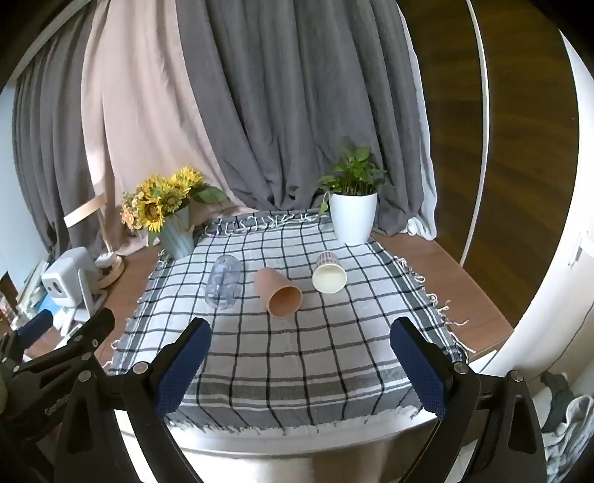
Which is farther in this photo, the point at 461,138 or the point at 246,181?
the point at 246,181

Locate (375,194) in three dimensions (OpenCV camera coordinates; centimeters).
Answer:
(20.6, -16.5, 58.7)

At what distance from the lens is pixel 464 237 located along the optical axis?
0.499 metres

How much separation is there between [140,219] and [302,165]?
1.632 feet

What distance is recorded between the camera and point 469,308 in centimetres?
40.1

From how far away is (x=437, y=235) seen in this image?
632mm

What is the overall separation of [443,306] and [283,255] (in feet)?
1.432

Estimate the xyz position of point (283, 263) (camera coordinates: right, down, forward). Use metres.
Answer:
(-0.045, 0.021, 0.607)

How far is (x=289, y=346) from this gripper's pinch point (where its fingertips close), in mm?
287

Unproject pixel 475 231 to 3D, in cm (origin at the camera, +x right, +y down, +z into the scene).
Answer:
(44.3, -6.1, 45.4)

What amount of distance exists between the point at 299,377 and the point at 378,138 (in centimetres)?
64.7

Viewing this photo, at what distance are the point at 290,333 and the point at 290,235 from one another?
15.01 inches

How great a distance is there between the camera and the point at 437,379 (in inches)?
2.44

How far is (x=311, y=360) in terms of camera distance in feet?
1.172

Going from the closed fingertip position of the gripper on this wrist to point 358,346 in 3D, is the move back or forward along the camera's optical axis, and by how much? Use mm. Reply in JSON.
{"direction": "forward", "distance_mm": 242}

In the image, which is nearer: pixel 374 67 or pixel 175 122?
pixel 374 67

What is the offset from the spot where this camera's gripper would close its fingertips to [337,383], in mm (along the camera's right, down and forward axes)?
(57, 165, 186)

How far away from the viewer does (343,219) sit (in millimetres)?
617

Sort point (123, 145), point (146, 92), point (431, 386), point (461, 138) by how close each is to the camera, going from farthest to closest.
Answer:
point (123, 145), point (146, 92), point (461, 138), point (431, 386)

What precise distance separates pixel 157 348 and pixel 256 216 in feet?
1.774

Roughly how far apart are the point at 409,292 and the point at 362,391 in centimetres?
25.8

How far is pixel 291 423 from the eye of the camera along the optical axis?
1.130 feet

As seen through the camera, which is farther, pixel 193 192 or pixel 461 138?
pixel 193 192

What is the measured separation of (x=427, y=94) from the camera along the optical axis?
0.483 m

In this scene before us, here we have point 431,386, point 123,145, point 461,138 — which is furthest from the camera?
point 123,145

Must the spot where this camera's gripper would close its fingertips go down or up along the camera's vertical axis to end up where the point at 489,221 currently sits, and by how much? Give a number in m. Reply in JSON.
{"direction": "up", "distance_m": 0.116}

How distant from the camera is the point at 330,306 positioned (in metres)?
0.463
